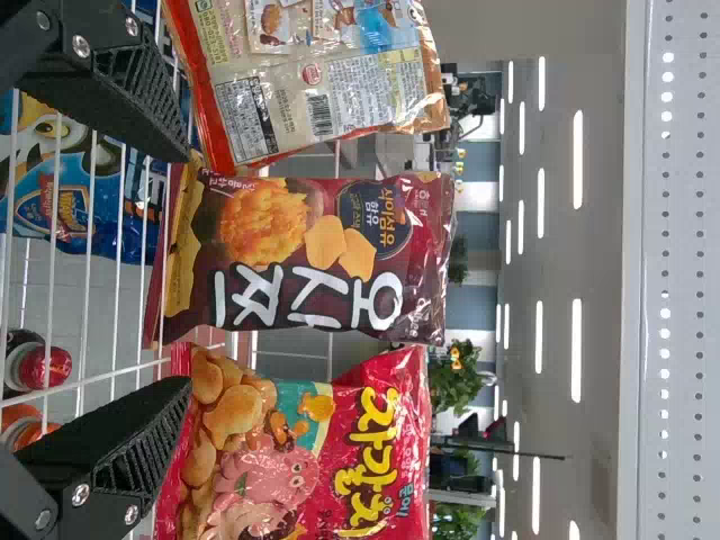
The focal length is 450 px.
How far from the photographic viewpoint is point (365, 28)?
1.161 feet

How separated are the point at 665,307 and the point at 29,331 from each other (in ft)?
1.814

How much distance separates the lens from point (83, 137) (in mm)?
366

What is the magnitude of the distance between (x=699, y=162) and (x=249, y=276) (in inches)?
14.03

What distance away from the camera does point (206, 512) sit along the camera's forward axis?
1.013ft

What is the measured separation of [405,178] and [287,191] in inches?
4.28

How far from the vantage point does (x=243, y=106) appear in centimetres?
33.6

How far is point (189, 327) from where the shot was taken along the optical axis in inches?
12.47

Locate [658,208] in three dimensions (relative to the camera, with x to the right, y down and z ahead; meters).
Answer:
(0.233, -0.047, 0.349)

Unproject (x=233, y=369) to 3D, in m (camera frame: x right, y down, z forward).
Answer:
(-0.097, 0.076, 0.327)

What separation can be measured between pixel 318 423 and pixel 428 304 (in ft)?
0.441

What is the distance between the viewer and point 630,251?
352 mm

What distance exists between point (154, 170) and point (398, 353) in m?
0.262

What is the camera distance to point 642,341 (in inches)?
13.69

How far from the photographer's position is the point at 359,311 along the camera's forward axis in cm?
35.1

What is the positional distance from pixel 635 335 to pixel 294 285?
270 millimetres

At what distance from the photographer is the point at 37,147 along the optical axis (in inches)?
14.03

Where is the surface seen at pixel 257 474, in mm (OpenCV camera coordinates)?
(-78, 149, 317)
